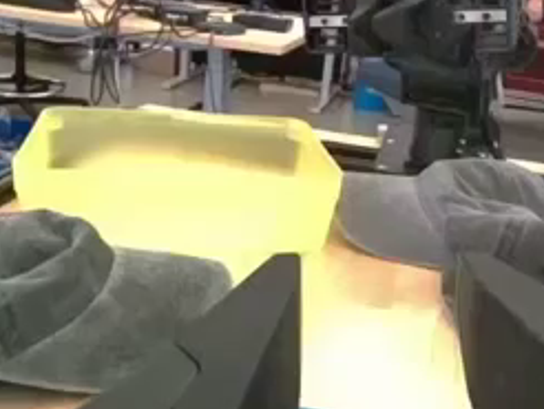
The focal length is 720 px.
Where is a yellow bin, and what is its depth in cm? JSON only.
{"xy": [191, 182], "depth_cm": 68.2}
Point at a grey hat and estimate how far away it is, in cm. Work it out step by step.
Position in the image: (43, 312)
Edges: (52, 212), (61, 389)
Size in the image = √((61 - 52)² + (389 - 212)²) = 177 px
Real size ≈ 10.2 cm
Distance = focal length × real size / size in the image = 720 × 10.2 / 177 = 41.5 cm
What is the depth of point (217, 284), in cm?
45.8
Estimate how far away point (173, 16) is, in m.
2.363
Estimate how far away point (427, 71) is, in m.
0.729
